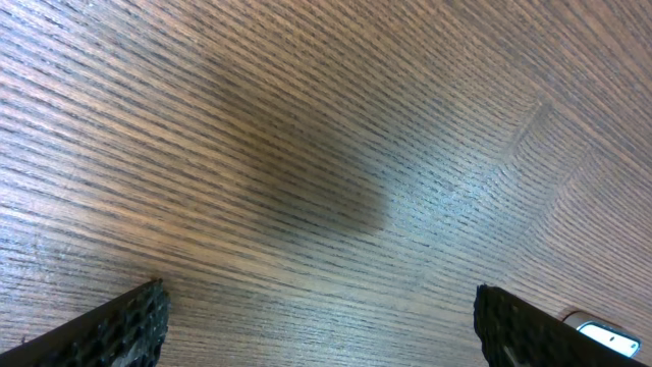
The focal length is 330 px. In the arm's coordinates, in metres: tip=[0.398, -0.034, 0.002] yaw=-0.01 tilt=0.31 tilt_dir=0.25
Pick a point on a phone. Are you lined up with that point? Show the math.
Phone: pixel (605, 332)
Where the gripper would land: (308, 268)
Offset right in the image ≈ 0.164 m
Offset up in the image ≈ -0.072 m
Image right, in the arm's axes = (cos(yaw), sin(yaw)) = (cos(-0.01), sin(-0.01)) = (1.000, -0.010)
Image up, in the arm's axes = (-sin(yaw), cos(yaw)) = (0.010, 1.000)
Move = offset right × image right + offset up × image up = 0.164 × (1.000, -0.010) + (-0.072) × (0.010, 1.000) = (0.163, -0.074) m
New position = tip + move = (0.398, -0.034) + (0.163, -0.074) = (0.561, -0.108) m
Length of the move = √(0.163² + (-0.074)²) = 0.179 m
Lined up (within 0.02 m)? 0.179 ≥ 0.02, so no
